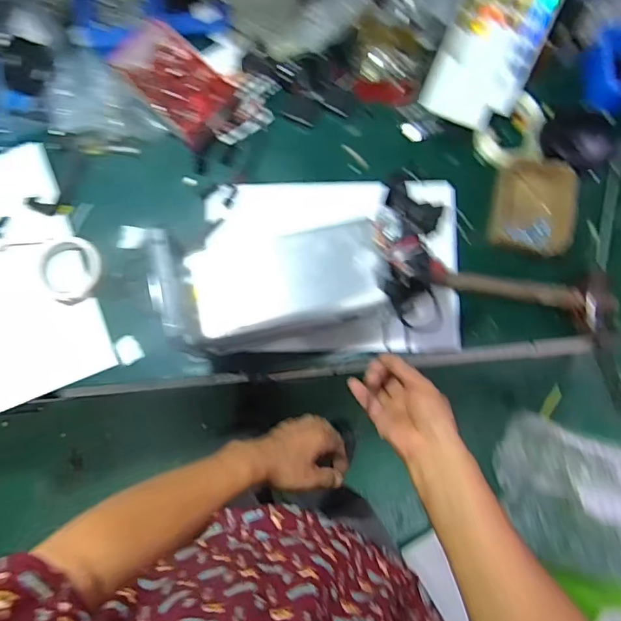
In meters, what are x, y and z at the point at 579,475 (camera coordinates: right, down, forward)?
(0.652, 0.400, 1.161)

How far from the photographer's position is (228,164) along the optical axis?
79.3 centimetres

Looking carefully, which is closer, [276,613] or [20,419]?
[276,613]

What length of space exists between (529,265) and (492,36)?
36.1 centimetres

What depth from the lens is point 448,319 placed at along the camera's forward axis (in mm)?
749

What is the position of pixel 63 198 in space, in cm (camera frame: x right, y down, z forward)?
(-40.3, -18.2, 78.1)

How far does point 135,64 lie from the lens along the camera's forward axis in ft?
2.545

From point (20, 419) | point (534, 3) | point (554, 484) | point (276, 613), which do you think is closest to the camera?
point (276, 613)

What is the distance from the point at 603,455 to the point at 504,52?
0.974m

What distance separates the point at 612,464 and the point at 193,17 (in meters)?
1.325

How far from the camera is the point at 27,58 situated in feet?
2.559

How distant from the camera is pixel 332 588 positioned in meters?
0.334

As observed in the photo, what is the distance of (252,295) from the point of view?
2.737 feet

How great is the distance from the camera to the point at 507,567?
17.05 inches

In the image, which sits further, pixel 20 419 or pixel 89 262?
pixel 20 419

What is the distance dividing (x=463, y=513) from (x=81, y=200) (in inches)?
28.23

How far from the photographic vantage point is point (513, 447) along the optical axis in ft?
4.334

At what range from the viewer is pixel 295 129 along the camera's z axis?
80.2cm

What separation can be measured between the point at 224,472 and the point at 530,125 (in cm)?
70.7

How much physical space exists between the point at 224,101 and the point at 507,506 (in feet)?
4.029

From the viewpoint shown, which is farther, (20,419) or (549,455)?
(20,419)

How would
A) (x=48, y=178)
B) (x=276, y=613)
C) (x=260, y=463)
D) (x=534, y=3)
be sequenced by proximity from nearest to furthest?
(x=276, y=613), (x=260, y=463), (x=534, y=3), (x=48, y=178)

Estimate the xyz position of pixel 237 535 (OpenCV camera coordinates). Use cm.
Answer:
(-6.4, 19.7, 42.0)
